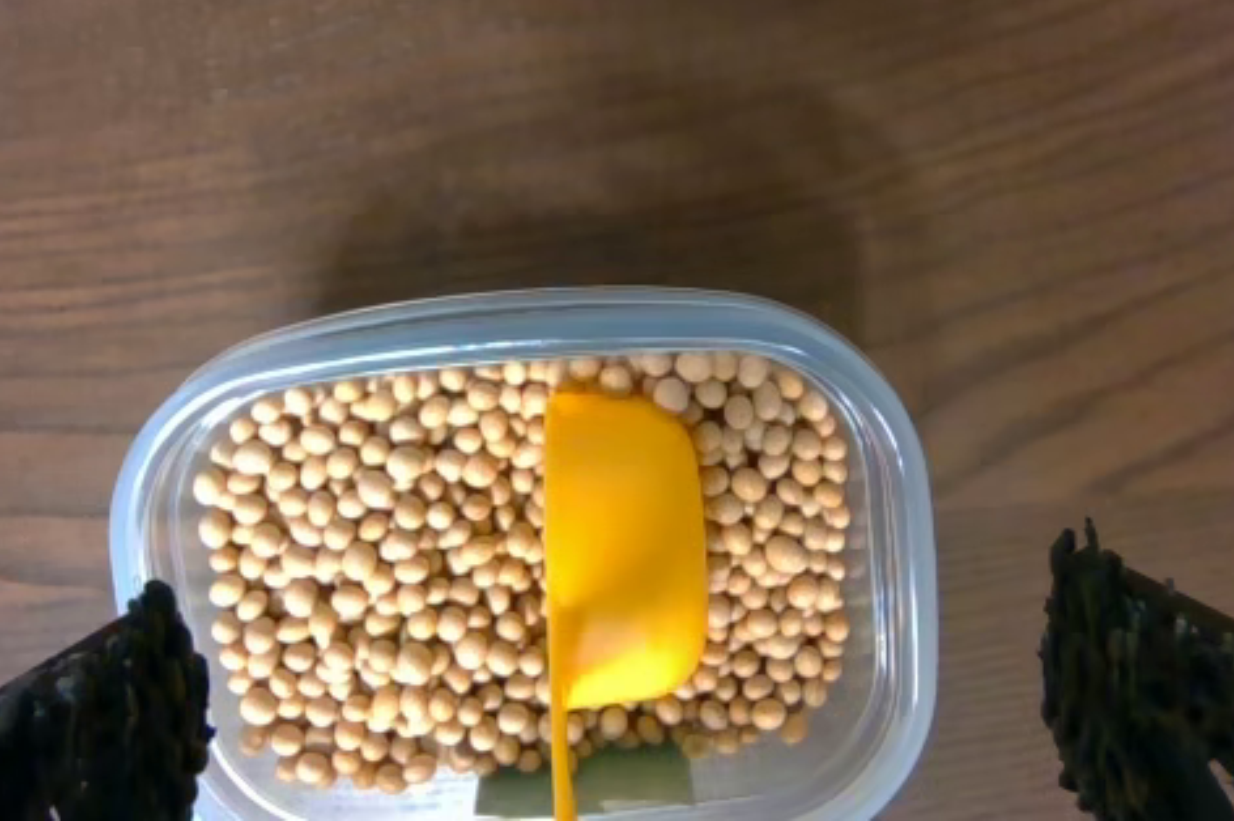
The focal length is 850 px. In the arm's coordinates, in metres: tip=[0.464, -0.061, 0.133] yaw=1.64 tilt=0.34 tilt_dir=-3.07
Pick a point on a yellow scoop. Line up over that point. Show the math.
Yellow scoop: pixel (626, 545)
Where the gripper would land: (597, 495)
Gap right in the picture ≈ 0.005 m
Gap up in the picture ≈ -0.009 m
Picture right, in the arm's axes = (cos(yaw), sin(yaw)) = (cos(1.64), sin(1.64)) = (-0.069, 0.998)
Picture up, in the arm's axes = (-sin(yaw), cos(yaw)) = (-0.998, -0.069)
Move = gap right * picture right + gap up * picture up = 0.005 * (-0.069, 0.998) + (-0.009) * (-0.998, -0.069) = (0.009, 0.006) m
Target = tip + move = (0.464, -0.061) + (0.009, 0.006) = (0.473, -0.055) m
Length of the move = sqrt(0.009^2 + 0.006^2) = 0.011 m
Lined up already (within 0.02 m)? 0.011 < 0.02, so yes
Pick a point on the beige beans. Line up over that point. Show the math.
Beige beans: pixel (396, 563)
Where the gripper would land: (597, 495)
Gap right in the picture ≈ -0.042 m
Gap up in the picture ≈ -0.019 m
Picture right, in the arm's axes = (cos(yaw), sin(yaw)) = (cos(1.64), sin(1.64)) = (-0.069, 0.998)
Picture up, in the arm's axes = (-sin(yaw), cos(yaw)) = (-0.998, -0.069)
Move = gap right * picture right + gap up * picture up = -0.042 * (-0.069, 0.998) + (-0.019) * (-0.998, -0.069) = (0.022, -0.041) m
Target = tip + move = (0.464, -0.061) + (0.022, -0.041) = (0.486, -0.102) m
Length of the move = sqrt(0.022^2 + (-0.041)^2) = 0.047 m
Lined up already (within 0.02 m)? 0.047 >= 0.02, so no
